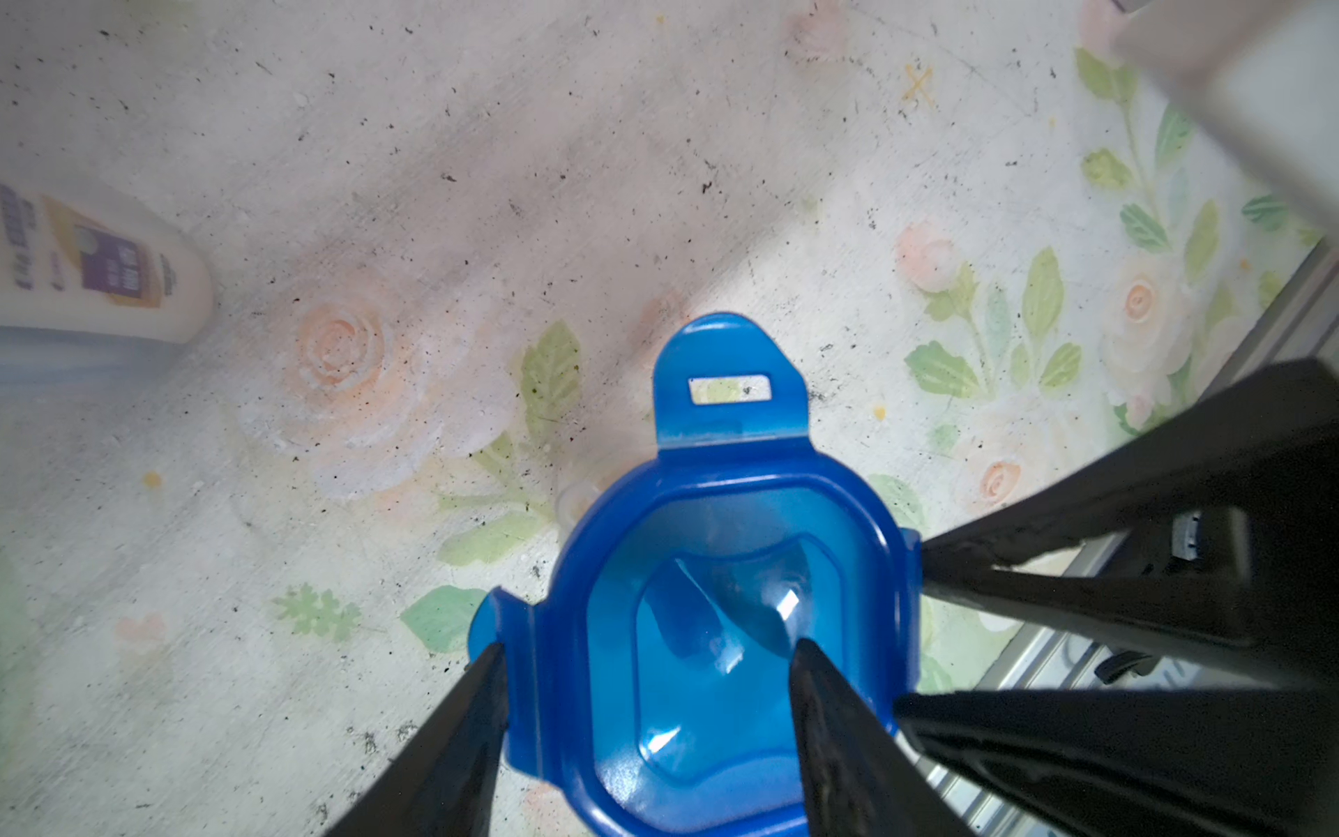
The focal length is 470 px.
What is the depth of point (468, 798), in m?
0.077
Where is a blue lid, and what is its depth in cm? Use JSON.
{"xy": [741, 547], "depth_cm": 10.2}
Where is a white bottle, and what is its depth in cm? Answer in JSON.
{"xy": [104, 280], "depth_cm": 14.6}
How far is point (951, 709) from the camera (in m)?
0.095
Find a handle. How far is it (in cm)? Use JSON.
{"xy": [760, 420], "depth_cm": 10.1}
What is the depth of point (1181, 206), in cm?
31.2
